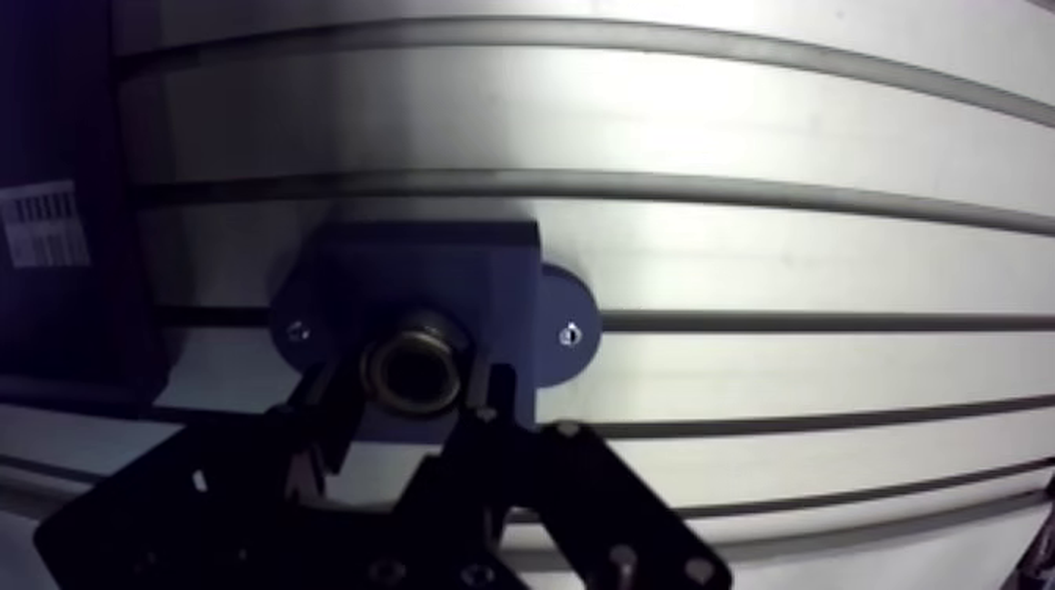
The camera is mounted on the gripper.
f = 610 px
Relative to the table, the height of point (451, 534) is 4.9 inches.
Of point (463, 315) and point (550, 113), point (463, 315) is higher.
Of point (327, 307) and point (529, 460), point (529, 460) is higher.
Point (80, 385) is 1.1 inches above the table.
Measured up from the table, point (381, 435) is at 1.1 inches.
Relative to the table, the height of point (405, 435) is 1.1 inches.
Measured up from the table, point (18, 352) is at 0.7 inches.
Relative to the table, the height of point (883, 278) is 0.0 inches.
